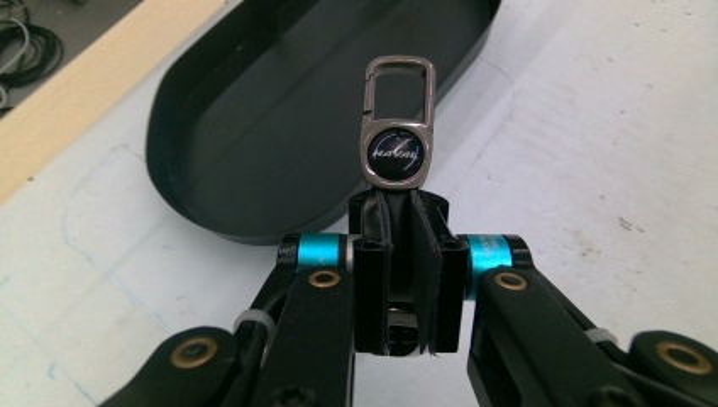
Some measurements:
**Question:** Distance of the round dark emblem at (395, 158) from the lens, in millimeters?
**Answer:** 91 mm

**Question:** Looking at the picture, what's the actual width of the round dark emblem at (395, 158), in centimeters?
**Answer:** 1.3 cm

